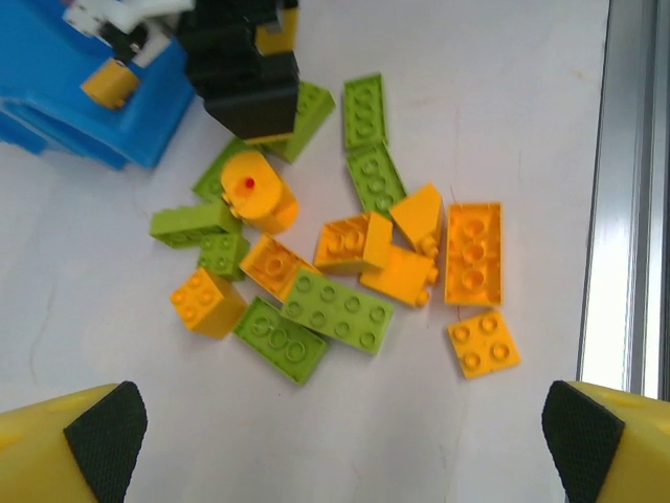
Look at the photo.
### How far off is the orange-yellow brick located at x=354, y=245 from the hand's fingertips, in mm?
169 mm.

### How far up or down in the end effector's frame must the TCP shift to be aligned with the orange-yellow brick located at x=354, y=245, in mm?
Down: 37 mm.

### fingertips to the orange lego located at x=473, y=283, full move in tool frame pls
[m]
Right: 0.077 m; down: 0.048 m; forward: 0.137 m.

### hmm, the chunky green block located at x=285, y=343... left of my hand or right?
Left.

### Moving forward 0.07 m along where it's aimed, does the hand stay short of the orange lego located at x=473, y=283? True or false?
True.

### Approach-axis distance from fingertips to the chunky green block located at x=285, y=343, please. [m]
0.147 m.

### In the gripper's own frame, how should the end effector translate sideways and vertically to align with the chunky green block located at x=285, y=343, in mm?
Left: 35 mm; down: 99 mm.

